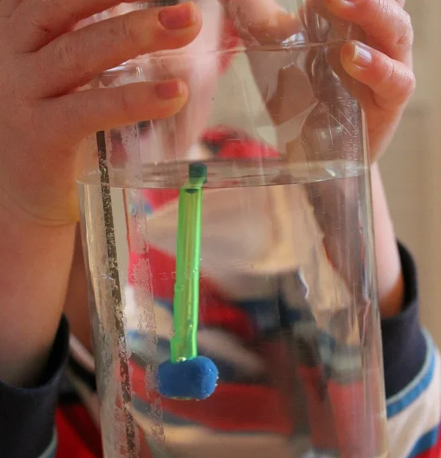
longest side of the green plastic straw near x=188, y=266: 53 millimeters
longest side of the blue tip of straw near x=188, y=378: 16 millimeters
measured distance the green plastic straw near x=188, y=266 to the blue tip of straw near x=188, y=378: 30 millimeters
the green plastic straw near x=188, y=266 depth (from camera): 233 millimeters
the blue tip of straw near x=188, y=378 camera depth: 230 millimeters
the green plastic straw near x=188, y=266 aperture needed: 6 millimeters
